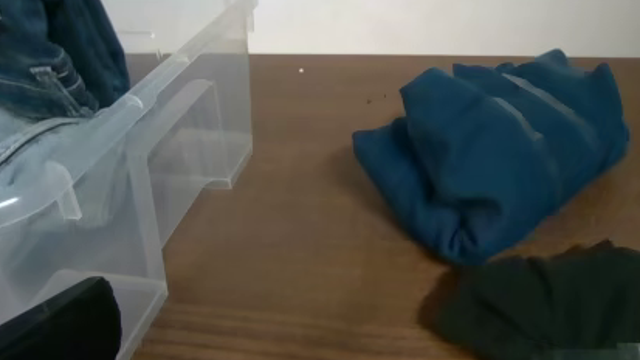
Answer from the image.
Operator: Would someone who claims the blue garment at (510, 131) lies left of the image centre be mistaken?
Robot: Yes
Operator: Which border of the image, right or left, is farther from the blue garment at (510, 131)?
Robot: Left
